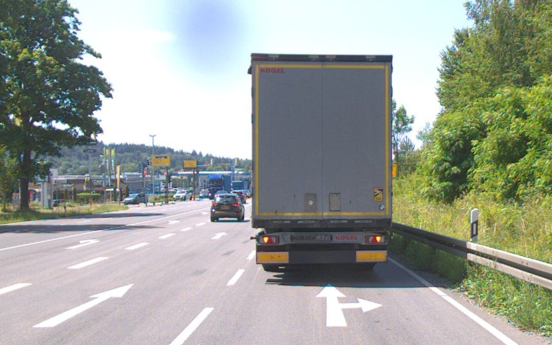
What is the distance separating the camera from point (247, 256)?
21.6 metres

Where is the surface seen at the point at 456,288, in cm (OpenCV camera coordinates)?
(308, 189, 1409)

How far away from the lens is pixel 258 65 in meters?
15.1

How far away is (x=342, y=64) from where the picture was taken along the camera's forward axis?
15.2 metres

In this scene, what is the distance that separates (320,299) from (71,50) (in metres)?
52.3

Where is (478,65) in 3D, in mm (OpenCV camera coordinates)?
(11275, -5681, 46005)

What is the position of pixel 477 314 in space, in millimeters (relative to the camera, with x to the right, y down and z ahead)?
(2659, 1783, 10829)

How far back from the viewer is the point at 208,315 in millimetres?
11113

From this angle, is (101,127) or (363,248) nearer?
(363,248)

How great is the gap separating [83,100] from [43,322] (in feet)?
173

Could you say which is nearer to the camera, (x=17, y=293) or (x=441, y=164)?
(x=17, y=293)

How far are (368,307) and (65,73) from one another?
51.4 metres

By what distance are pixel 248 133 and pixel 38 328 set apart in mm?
6060

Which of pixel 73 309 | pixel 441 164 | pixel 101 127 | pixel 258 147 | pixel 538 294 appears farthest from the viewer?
pixel 101 127

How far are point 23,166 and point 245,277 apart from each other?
51957 millimetres

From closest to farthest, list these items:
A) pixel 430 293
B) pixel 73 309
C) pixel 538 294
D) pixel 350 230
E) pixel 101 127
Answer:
pixel 538 294
pixel 73 309
pixel 430 293
pixel 350 230
pixel 101 127

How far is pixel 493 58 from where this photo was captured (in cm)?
4317

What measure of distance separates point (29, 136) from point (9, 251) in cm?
4025

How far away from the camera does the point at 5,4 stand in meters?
42.9

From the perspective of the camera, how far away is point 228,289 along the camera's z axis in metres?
14.4

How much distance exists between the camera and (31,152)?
65.2m

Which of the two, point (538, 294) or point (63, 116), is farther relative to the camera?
point (63, 116)

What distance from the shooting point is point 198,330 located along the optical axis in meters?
9.92
